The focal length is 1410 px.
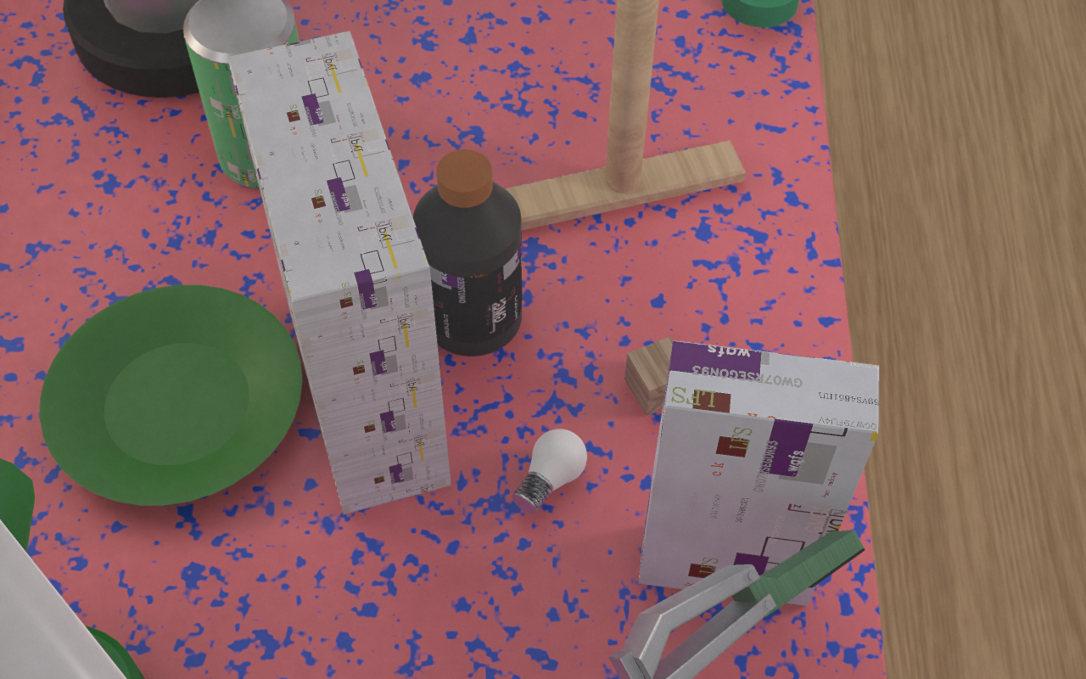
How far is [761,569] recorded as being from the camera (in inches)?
28.81

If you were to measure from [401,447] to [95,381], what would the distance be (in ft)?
0.68

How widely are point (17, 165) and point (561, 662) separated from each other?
0.49 meters

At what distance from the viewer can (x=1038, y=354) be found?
1851 mm

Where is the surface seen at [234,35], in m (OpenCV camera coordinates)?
(-0.182, -0.179, 0.829)

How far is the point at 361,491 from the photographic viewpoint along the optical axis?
775mm

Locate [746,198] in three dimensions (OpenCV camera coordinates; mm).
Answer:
(133, -93, 921)

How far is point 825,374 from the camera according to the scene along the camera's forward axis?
62.3 cm

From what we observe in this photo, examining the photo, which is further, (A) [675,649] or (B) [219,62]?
(B) [219,62]

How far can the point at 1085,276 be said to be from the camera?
1.92 meters

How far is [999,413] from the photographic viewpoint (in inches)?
70.86

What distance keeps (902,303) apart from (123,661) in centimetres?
139.4

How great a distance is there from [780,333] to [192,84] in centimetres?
43.0

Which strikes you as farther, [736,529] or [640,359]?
[640,359]

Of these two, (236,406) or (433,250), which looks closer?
(433,250)

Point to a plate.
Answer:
(170, 395)

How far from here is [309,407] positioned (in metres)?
0.83

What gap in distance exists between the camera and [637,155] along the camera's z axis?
880mm

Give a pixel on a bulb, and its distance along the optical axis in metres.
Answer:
(551, 468), 0.779 metres
